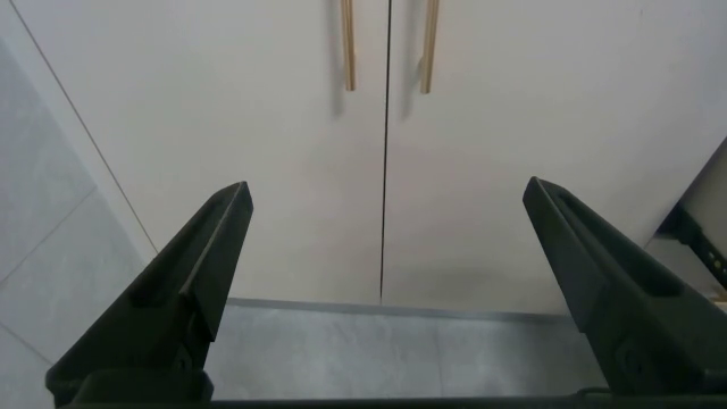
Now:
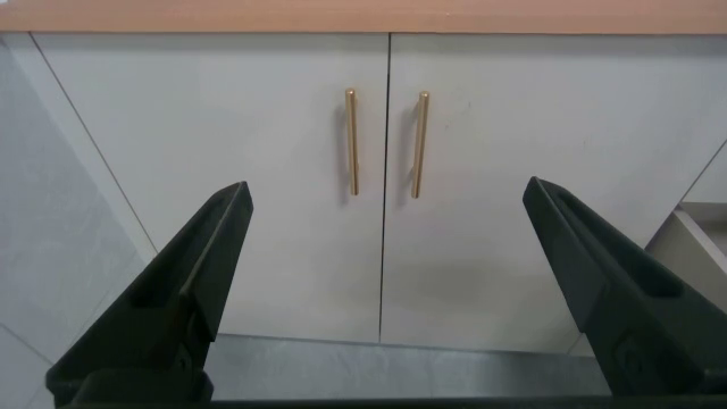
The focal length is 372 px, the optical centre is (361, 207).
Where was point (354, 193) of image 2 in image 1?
[351, 90]
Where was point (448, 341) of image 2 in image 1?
[458, 302]
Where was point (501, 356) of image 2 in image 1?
[516, 324]
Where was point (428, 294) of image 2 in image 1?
[438, 240]
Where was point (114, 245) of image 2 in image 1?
[66, 172]
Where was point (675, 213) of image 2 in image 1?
out of view
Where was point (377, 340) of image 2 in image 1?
[379, 302]
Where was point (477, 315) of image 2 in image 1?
[493, 267]
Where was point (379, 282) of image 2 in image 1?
[381, 223]
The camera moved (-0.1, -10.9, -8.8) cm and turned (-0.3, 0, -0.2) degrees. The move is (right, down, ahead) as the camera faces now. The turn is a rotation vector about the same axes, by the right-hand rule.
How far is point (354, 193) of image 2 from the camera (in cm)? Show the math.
In image 1: (351, 90)
Lens distortion: small
With the camera's turn undone = (351, 90) rotated by (0.3, 0, 0.2) degrees = (351, 88)
Shift in y = 88 - 193 = -105 px
Pixels from centre = 88 - 207 = -119 px
Depth = (focal length * move down - pixels from centre * move ahead) / shift = (372 * (-10.9) - (-119) * (-8.8)) / (-105) = (-4054.8 - 1047.2) / (-105) = -5102 / (-105) = 48.6 cm
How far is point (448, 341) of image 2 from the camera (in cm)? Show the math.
In image 1: (458, 302)
Lens distortion: small
With the camera's turn undone = (458, 302) rotated by (0.3, 0, 0.2) degrees = (458, 300)
Shift in y = 300 - 341 = -41 px
Pixels from centre = 300 - 207 = 93 px
Depth = (focal length * move down - pixels from centre * move ahead) / shift = (372 * (-10.9) - 93 * (-8.8)) / (-41) = (-4054.8 - (-818.4)) / (-41) = -3236.4 / (-41) = 78.9 cm
